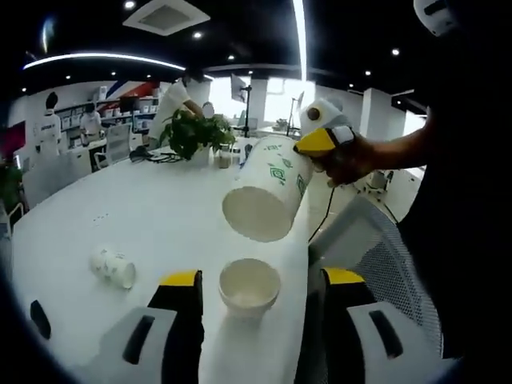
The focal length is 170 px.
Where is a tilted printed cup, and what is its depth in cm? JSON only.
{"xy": [268, 200], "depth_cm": 11.4}
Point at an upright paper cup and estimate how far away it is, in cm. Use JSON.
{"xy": [250, 286], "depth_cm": 18.4}
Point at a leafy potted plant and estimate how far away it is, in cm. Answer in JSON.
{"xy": [192, 132], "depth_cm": 71.1}
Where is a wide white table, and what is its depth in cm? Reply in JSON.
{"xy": [120, 216], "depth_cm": 39.4}
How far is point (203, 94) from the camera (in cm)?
512.8
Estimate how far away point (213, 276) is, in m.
0.290
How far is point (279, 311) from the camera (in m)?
0.233
